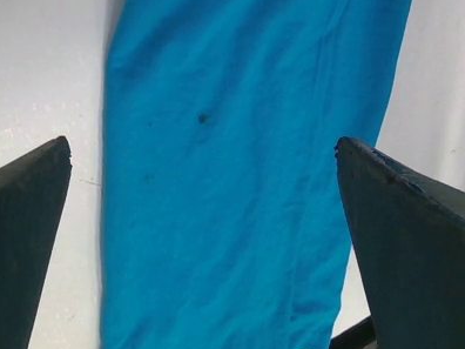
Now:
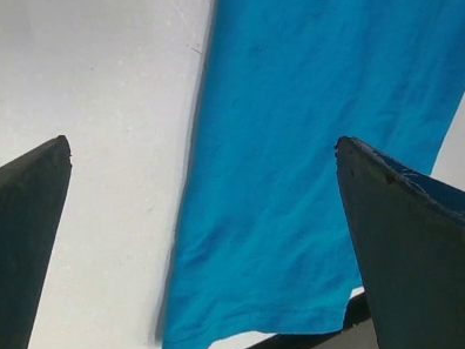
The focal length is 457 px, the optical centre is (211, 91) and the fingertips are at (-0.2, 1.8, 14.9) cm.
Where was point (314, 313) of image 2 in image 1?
out of view
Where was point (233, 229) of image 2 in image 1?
[154, 326]
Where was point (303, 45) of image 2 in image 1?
[194, 165]
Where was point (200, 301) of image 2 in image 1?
out of view
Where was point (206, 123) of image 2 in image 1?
[109, 244]
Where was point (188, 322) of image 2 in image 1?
out of view
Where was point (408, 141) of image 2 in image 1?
[323, 220]
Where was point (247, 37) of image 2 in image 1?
[136, 168]
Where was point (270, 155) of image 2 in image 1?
[180, 258]
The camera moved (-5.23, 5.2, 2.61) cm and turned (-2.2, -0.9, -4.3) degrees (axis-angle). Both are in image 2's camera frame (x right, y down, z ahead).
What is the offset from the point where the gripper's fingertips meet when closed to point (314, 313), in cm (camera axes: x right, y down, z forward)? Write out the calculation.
Match in image 1: out of view, so can't triangulate
Estimated depth ≈ 30.6 cm
Right of the camera = (x - centre x) × depth / focal length = (314 - 211) × 30.6 / 457 = 6.9 cm
Down from the camera = (y - centre y) × depth / focal length = (313 - 91) × 30.6 / 457 = 14.9 cm
From the fingertips = (right, down, depth) - fingertips = (6.9, 14.9, 30.6) - (-0.2, 1.8, 14.9) = (7.1, 13.1, 15.7) cm
Between the fingers? no
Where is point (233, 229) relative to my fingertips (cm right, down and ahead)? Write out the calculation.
Match in image 1: (154, 326)
Lens distortion: small
With the camera's turn undone = (154, 326) rotated by (2.2, 0.9, 4.3) degrees = (146, 299)
Shift in x = 146 - 233 = -87 px
Pixels from centre = 146 - 211 = -65 px
Depth = (focal length × move right - pixels from centre × move ahead) / shift = (457 × (-5.23) - (-65) × 2.61) / (-87) = (-2390.11 - (-169.65)) / (-87) = -2220.46 / (-87) = 25.5 cm
Right of the camera = (x - centre x) × depth / focal length = (233 - 211) × 25.5 / 457 = 1.2 cm
Down from the camera = (y - centre y) × depth / focal length = (229 - 91) × 25.5 / 457 = 7.7 cm
From the fingertips = (right, down, depth) - fingertips = (1.2, 7.7, 25.5) - (-0.2, 1.8, 14.9) = (1.4, 5.9, 10.6) cm
Between the fingers? no
